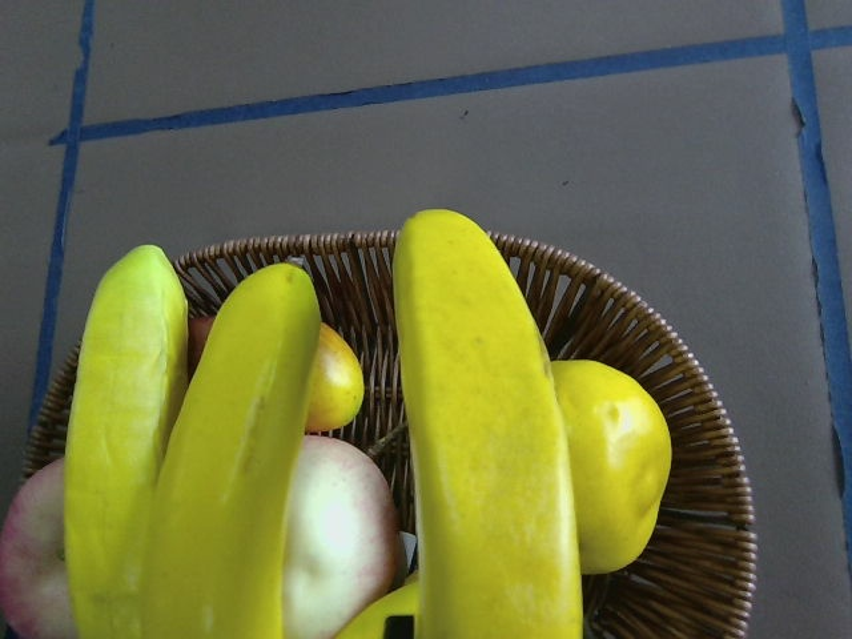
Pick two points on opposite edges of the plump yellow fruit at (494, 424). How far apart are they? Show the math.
Physical size ~ 3.1 cm
Opposite edges: (410, 430), (562, 420)
Size in the image = sqrt((562 - 410)**2 + (430 - 420)**2) = 152 px
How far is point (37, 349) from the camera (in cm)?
35.3
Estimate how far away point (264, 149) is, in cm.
34.5
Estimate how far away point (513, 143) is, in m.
0.312
